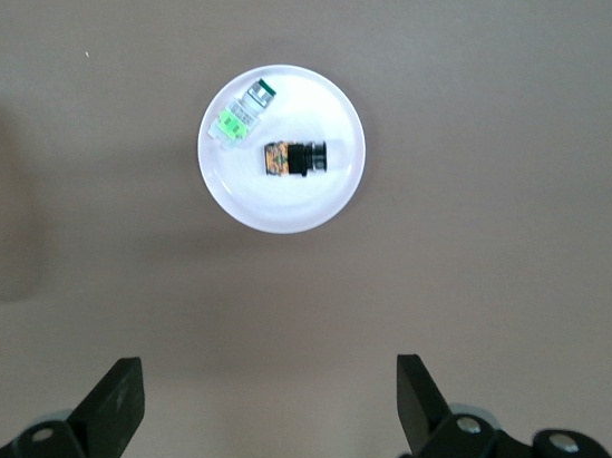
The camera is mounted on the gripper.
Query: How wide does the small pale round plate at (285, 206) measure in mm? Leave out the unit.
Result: 186
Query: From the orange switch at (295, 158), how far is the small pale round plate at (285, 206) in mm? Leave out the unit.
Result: 67
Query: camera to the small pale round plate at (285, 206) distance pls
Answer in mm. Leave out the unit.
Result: 507
